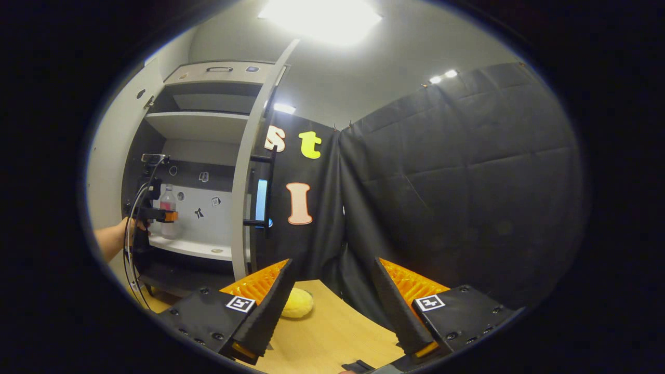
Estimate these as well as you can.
Depth reading at the point at x=360, y=120?
The point at x=360, y=120 sits about 121.9 centimeters away.
If I'm looking through this camera, how far away is the point at x=360, y=232?
About 99.8 centimeters.
Of the two, the point at x=416, y=208 and the point at x=395, y=110, which one is farther back?
The point at x=395, y=110 is more distant.
Depth check: which is nearer the camera, the point at x=295, y=103 or the point at x=430, y=228?
Going with the point at x=430, y=228.
What's the distance from my viewpoint to the point at x=288, y=107?
203.2 centimeters, roughly.
